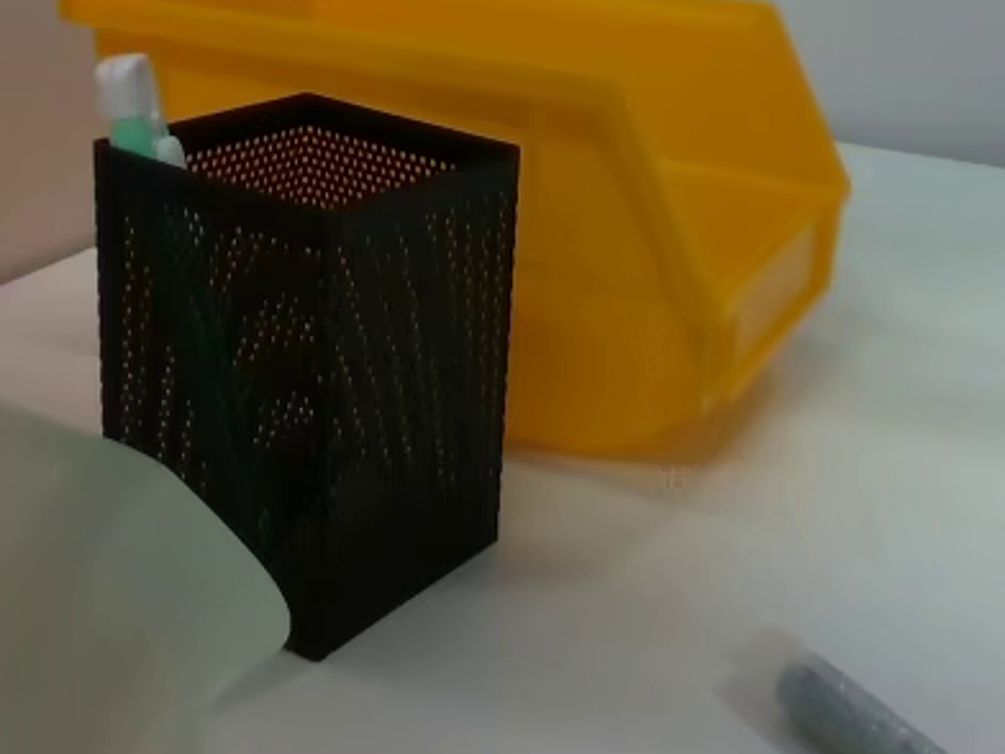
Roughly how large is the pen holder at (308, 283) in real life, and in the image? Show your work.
True size ≈ 14.3 cm
Opposite edges: (306, 96), (306, 655)
Size in pixels = 655 − 96 = 559 px
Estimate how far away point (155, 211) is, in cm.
34.5
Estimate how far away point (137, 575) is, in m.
0.307
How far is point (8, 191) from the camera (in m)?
0.564
